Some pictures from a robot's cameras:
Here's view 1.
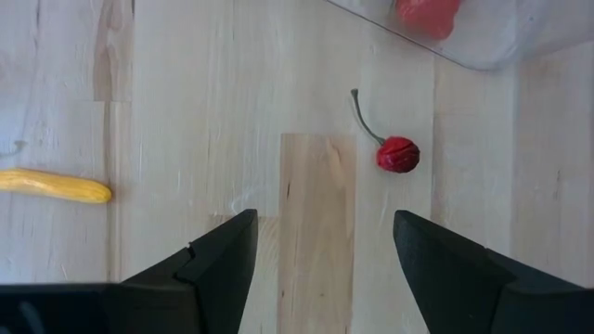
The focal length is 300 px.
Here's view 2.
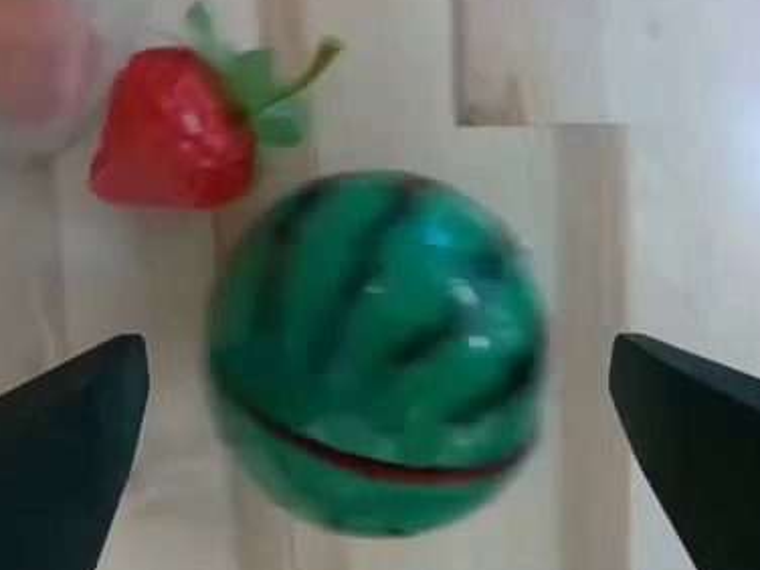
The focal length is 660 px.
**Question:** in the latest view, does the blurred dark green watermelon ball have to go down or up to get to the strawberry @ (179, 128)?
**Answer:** up

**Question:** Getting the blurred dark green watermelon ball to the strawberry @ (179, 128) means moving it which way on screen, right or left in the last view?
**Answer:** left

